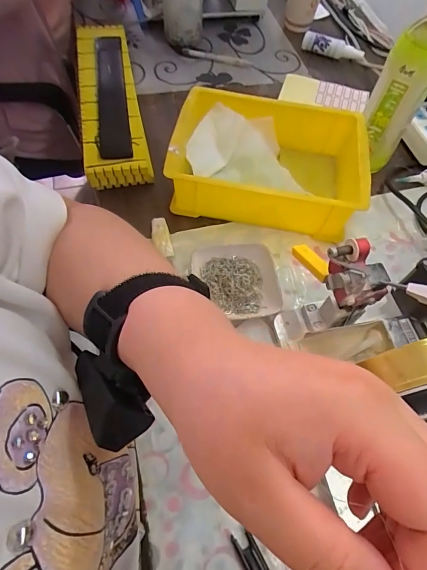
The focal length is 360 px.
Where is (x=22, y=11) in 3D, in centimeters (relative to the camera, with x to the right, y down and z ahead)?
(-32.3, -46.3, 61.2)

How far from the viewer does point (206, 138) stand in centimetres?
51.7

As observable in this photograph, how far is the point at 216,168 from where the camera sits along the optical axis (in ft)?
1.718

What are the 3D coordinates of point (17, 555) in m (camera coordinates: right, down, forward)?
(-0.104, 0.144, 0.192)

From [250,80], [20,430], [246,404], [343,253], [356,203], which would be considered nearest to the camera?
[246,404]

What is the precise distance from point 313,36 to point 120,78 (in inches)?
15.39

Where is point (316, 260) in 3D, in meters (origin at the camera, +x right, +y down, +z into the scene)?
(0.101, -0.024, 0.353)

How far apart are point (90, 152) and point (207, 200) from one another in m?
0.175

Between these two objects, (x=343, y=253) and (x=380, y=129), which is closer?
(x=343, y=253)

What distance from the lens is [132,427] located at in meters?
0.211

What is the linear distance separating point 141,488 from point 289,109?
0.501m

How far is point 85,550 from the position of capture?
0.213 meters

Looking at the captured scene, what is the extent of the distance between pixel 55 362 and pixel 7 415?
47 millimetres

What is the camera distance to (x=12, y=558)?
19.1 centimetres

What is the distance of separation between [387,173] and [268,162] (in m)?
0.188

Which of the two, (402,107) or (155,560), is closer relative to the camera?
(155,560)

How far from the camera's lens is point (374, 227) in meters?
0.511

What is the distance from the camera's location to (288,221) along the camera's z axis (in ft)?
1.521

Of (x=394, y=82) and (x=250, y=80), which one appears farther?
(x=250, y=80)

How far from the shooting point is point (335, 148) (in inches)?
21.87

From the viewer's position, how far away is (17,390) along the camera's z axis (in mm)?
203

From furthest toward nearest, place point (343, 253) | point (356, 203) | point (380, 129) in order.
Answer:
point (380, 129), point (356, 203), point (343, 253)

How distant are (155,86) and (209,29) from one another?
0.667 feet
